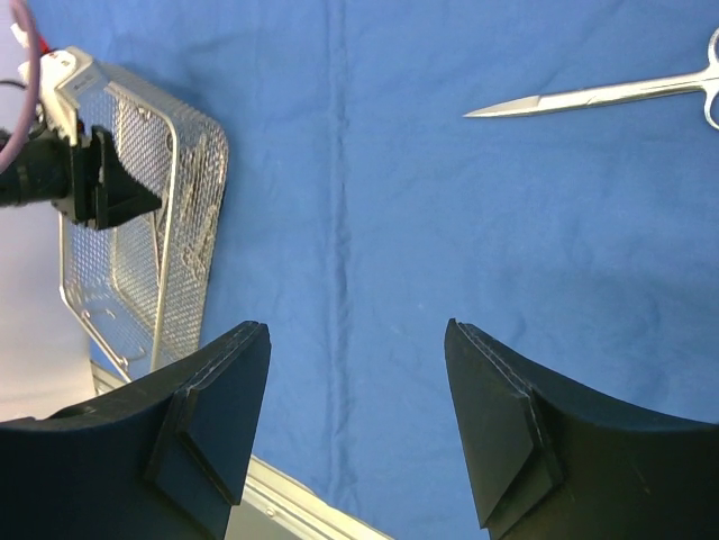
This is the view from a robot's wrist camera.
### the camera and point column 480, row 349 more than 6 centimeters apart?
yep

### the camera and point column 608, row 91 more than 40 centimeters apart?
nope

### the camera and point column 381, row 333 more than 70 centimeters apart?
nope

### the camera and point column 502, row 127 more than 40 centimeters apart?
nope

### the camera and point column 602, row 191 more than 16 centimeters apart?
yep

### the camera and point column 319, row 250 more than 76 centimeters apart?
nope

### How far does the camera sit from point column 453, row 181? No need to be exact.
31 centimeters

### Give me the direct distance from point column 453, row 181 to point column 602, row 191. No need to be exact.
9 centimeters

